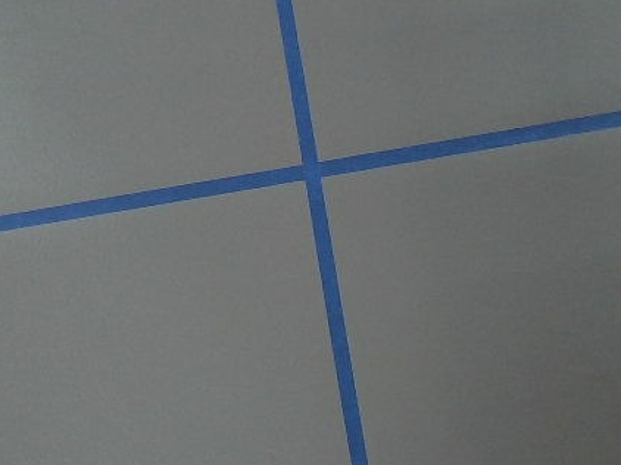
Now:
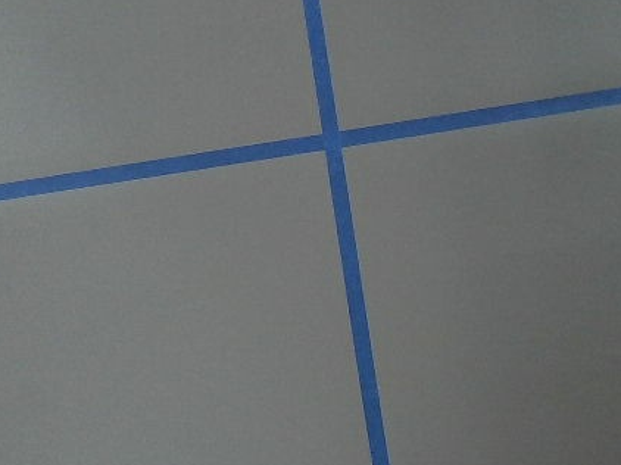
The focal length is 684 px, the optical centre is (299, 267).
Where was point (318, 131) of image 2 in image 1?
[298, 162]
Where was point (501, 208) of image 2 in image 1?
[474, 233]
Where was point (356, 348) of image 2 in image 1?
[338, 369]
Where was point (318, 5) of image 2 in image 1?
[297, 42]
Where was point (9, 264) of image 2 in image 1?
[4, 292]
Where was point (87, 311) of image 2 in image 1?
[79, 337]
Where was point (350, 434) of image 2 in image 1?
[333, 453]
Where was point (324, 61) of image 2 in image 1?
[303, 95]
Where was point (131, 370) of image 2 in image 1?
[122, 393]
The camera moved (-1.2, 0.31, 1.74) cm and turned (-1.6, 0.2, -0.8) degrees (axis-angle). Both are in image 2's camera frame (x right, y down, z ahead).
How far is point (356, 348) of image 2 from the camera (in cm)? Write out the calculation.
In image 1: (338, 369)
Lens distortion: small
Corrected for the turn = (338, 369) rotated by (1.6, -0.2, 0.8) degrees = (334, 350)
Shift in x = 334 − 356 = -22 px
Pixels from centre = 334 − 299 = 35 px
Depth = (focal length × move right − pixels from centre × move ahead) ÷ shift = (684 × (-1.2) − 35 × 1.74) ÷ (-22) = (-820.8 − 60.9) ÷ (-22) = -881.7 ÷ (-22) = 40.1 cm
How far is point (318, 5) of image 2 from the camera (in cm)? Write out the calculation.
In image 1: (297, 42)
Lens distortion: small
Corrected for the turn = (297, 42) rotated by (1.6, -0.2, 0.8) degrees = (298, 21)
Shift in x = 298 − 318 = -20 px
Pixels from centre = 298 − 299 = -1 px
Depth = (focal length × move right − pixels from centre × move ahead) ÷ shift = (684 × (-1.2) − (-1) × 1.74) ÷ (-20) = (-820.8 − (-1.74)) ÷ (-20) = -819.06 ÷ (-20) = 41.0 cm
